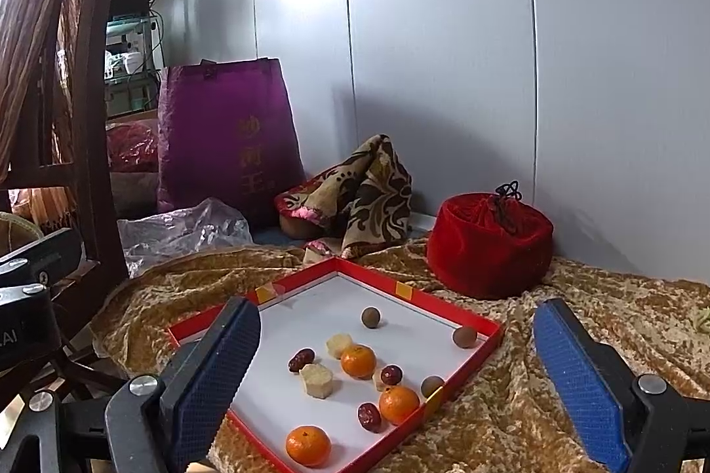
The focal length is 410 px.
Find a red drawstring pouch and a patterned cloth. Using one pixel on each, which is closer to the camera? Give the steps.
Red drawstring pouch: at (488, 243), depth: about 48.0 cm
Patterned cloth: at (360, 201), depth: about 60.2 cm
Comparison: 48.0 < 60.2
Closer: red drawstring pouch
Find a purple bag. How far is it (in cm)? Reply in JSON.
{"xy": [225, 118], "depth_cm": 60.1}
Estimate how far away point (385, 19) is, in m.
0.683
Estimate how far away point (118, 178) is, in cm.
71.4
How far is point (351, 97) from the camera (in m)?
0.798
